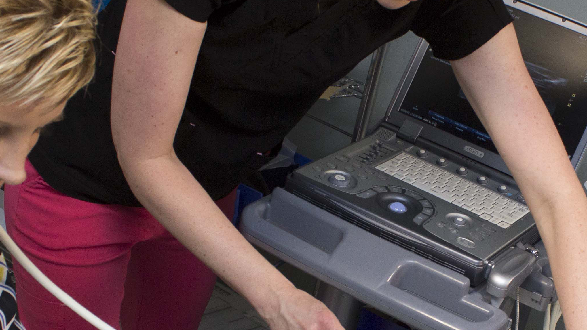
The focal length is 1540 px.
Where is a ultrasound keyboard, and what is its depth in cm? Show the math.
Position in the image: (454, 189)
Endpoints: (383, 161), (520, 217)
Size in the image = √((520 − 383)² + (217 − 161)²) = 148 px
Actual size ≈ 21.4 cm
Depth = focal length × actual size / size in the image = 1540 × 21.4 / 148 = 222.7 cm
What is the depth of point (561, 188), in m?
1.91
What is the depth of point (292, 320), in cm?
177.3
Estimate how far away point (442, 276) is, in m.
2.00
